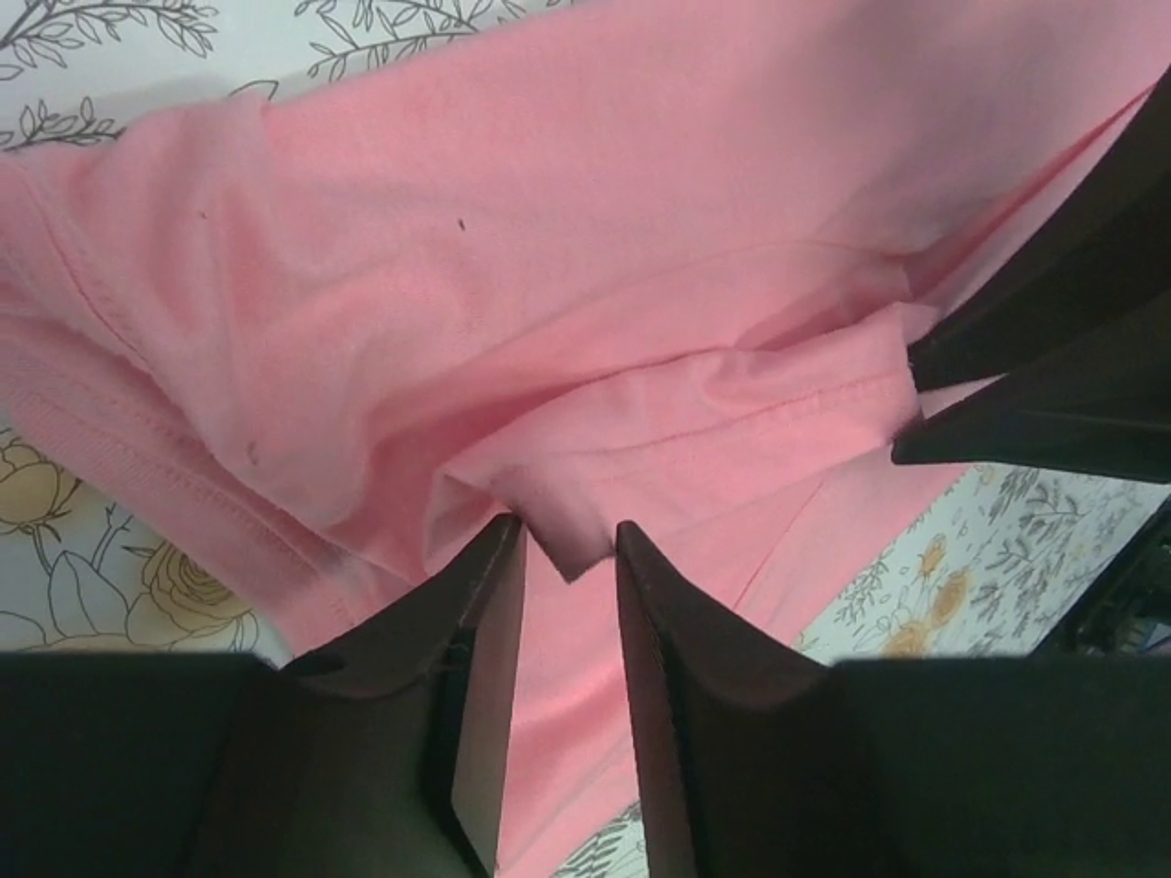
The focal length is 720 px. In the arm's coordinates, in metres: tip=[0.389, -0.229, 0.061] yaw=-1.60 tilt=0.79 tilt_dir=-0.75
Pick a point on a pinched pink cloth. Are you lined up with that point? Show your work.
Pinched pink cloth: pixel (571, 531)
Going straight down, the gripper lands at: (552, 524)
Error right in the picture ≈ 0.005 m
Error up in the picture ≈ -0.002 m
Picture right, in the arm's axes = (cos(yaw), sin(yaw)) = (cos(-1.60), sin(-1.60)) = (-0.029, -1.000)
Picture up, in the arm's axes = (-sin(yaw), cos(yaw)) = (1.000, -0.029)
Move = error right × picture right + error up × picture up = 0.005 × (-0.029, -1.000) + (-0.002) × (1.000, -0.029) = (-0.002, -0.005) m
Target = tip + move = (0.389, -0.229) + (-0.002, -0.005) = (0.387, -0.234) m
Distance to move = √((-0.002)² + (-0.005)²) = 0.005 m
Lined up (within 0.02 m)? 0.005 < 0.02, so yes
